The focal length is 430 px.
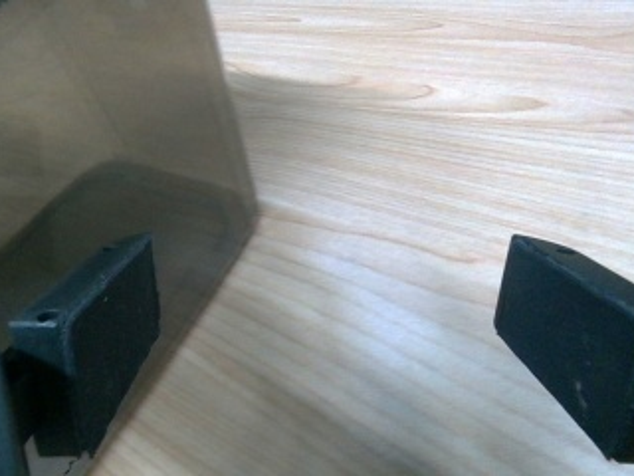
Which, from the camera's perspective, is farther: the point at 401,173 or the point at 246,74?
the point at 246,74

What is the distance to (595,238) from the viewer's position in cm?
15.6

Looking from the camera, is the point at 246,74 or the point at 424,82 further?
the point at 246,74

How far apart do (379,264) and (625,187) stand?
9.5 centimetres

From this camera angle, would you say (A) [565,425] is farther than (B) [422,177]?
No

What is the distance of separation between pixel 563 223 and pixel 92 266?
6.13 inches

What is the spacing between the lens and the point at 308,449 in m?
0.128

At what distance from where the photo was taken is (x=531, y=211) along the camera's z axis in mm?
167

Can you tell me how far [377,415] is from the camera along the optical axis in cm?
13.1

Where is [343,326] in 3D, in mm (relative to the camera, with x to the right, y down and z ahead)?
(9, 31, 151)

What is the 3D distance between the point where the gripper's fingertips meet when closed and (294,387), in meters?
0.051

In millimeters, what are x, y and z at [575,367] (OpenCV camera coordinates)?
(45, 23, 78)

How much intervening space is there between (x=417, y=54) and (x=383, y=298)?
15.8 cm

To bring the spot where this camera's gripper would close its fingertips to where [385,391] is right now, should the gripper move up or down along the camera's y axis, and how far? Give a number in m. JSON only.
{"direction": "down", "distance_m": 0.041}

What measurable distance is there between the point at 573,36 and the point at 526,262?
198 mm

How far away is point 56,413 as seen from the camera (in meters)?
0.063

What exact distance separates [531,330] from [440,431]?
0.172 feet

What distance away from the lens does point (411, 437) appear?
0.126 metres

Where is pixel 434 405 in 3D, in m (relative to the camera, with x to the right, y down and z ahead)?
(0.035, 0.050, 0.130)

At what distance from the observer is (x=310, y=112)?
23.2 centimetres

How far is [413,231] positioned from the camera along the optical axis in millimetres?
171

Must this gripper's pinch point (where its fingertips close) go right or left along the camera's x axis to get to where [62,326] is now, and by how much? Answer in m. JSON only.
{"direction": "left", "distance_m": 0.037}

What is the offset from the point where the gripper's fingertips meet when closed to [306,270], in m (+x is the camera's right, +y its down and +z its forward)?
(-0.005, 0.006, 0.055)

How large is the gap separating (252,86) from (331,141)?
0.258ft

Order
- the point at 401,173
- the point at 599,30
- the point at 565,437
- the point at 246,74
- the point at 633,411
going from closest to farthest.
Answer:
1. the point at 633,411
2. the point at 565,437
3. the point at 401,173
4. the point at 599,30
5. the point at 246,74

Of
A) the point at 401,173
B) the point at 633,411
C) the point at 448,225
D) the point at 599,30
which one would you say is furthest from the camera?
the point at 599,30

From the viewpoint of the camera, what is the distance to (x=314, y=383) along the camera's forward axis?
0.459ft
